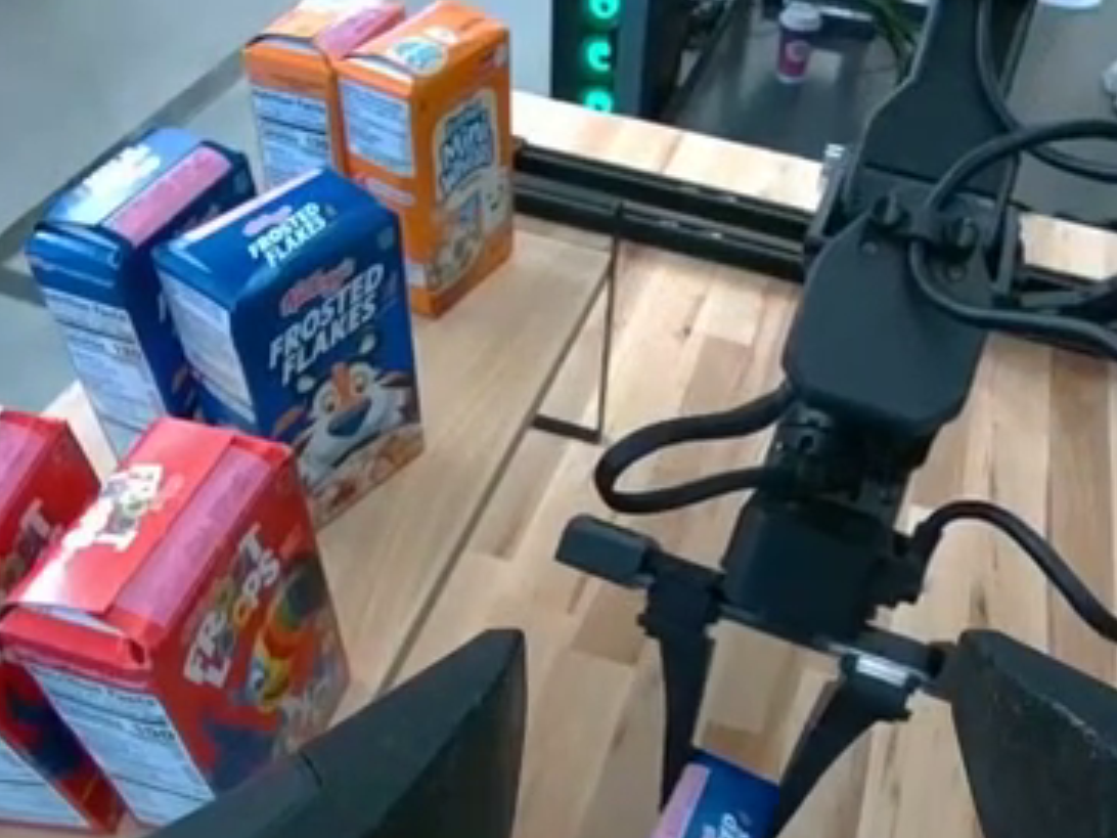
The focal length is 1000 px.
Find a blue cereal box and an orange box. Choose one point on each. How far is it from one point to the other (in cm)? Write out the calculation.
Blue cereal box: pixel (176, 176), depth ≈ 34.4 cm
Orange box: pixel (428, 81), depth ≈ 41.4 cm
Gap in the image plane ≈ 9.5 cm
Depth gap = 41.4 - 34.4 = 7.0 cm
Total distance = √(gap in the image plane² + depth gap²) = √(9.5² + 7.0²) = 11.8 cm
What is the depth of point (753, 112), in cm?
230.6
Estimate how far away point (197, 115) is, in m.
2.451
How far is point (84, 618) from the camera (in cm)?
23.0
